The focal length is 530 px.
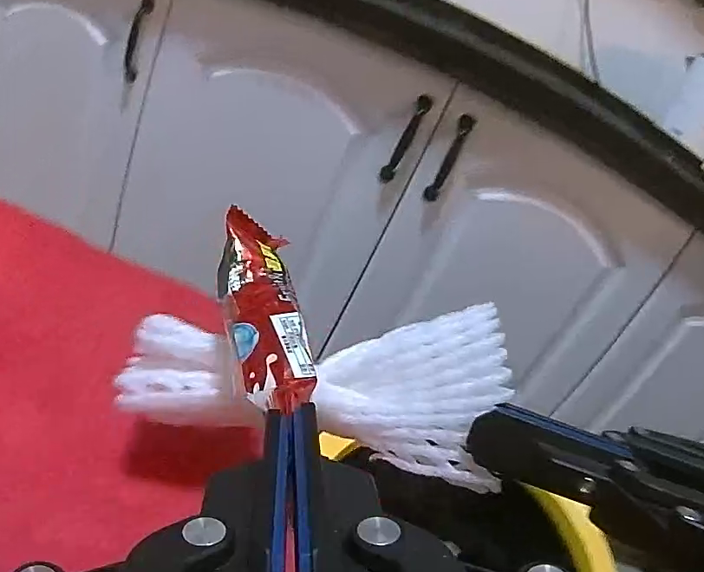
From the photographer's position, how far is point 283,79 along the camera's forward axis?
0.65 metres

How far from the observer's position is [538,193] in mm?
663

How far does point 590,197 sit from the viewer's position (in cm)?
65.0

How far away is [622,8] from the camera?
95.9 cm

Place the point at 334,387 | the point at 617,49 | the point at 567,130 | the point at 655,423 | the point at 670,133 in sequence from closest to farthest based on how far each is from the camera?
the point at 334,387
the point at 567,130
the point at 655,423
the point at 670,133
the point at 617,49

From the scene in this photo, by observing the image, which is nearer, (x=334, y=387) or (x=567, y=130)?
(x=334, y=387)

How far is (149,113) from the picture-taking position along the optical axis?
0.70 metres

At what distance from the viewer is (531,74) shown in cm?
57.6

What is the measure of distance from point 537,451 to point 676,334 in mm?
730

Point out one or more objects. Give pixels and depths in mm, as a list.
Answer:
- red wrapper [265,308]: 158 mm
- red cloth [7,304]: 229 mm

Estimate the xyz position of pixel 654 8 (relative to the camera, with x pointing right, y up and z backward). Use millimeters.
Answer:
(696, 615, -938)

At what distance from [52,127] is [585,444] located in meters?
0.86

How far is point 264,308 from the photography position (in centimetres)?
15.8

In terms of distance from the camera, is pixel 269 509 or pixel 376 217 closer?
pixel 269 509

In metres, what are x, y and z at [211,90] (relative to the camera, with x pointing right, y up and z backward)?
(-0.183, 0.265, -0.668)

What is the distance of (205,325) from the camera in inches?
11.35

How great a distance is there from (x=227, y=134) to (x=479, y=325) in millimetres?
602

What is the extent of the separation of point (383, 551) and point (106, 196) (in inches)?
32.69
